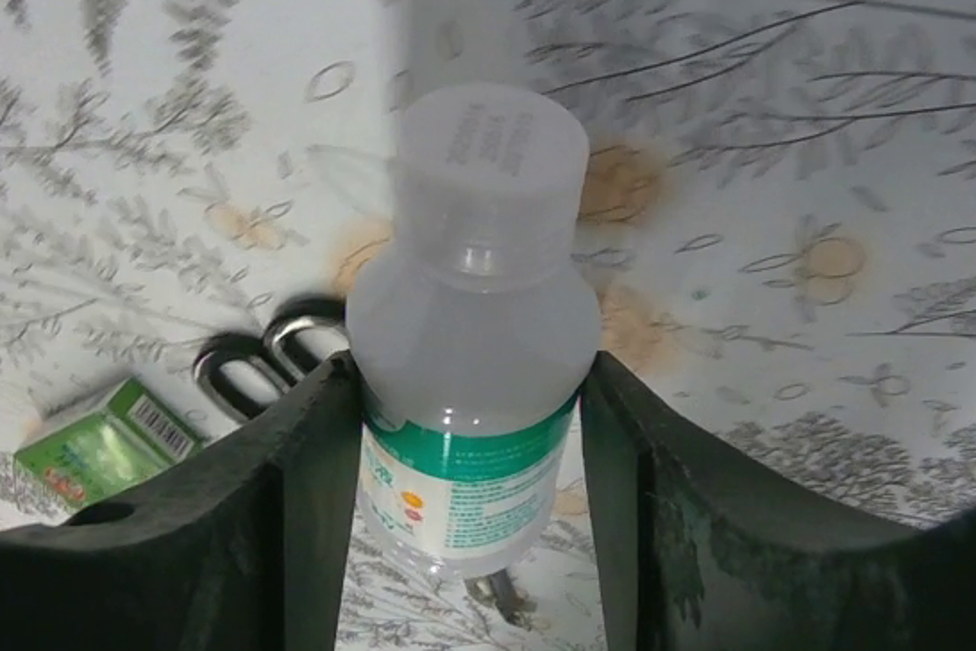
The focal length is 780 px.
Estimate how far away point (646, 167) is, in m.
0.142
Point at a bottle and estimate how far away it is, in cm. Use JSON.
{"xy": [471, 299], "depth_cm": 11.5}
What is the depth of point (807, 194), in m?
0.137
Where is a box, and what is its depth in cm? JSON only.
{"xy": [113, 440], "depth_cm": 22.6}
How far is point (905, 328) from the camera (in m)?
0.150
